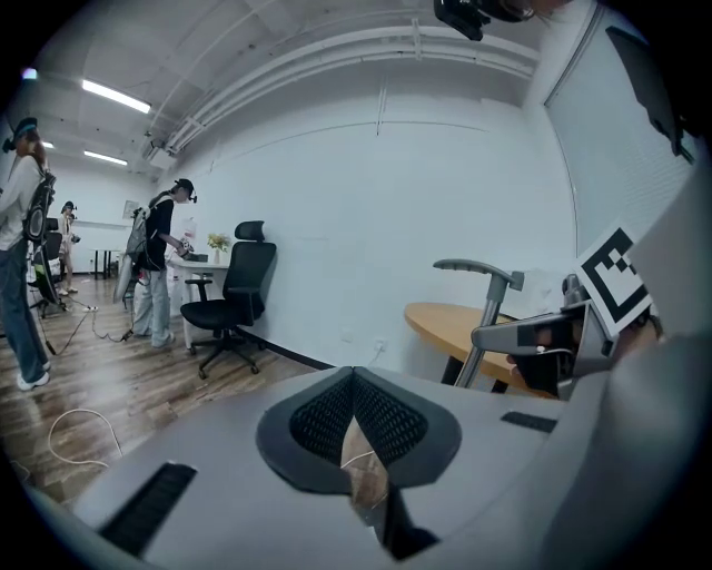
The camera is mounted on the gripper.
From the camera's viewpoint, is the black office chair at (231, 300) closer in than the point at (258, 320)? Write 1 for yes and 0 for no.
1
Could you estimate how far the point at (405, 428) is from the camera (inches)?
2.4 inches
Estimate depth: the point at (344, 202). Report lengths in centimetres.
116.2 centimetres
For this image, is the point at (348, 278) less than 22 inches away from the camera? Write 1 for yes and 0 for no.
0
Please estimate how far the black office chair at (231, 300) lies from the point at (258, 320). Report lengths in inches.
12.8 inches
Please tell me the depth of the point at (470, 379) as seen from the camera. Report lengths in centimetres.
16.0 centimetres
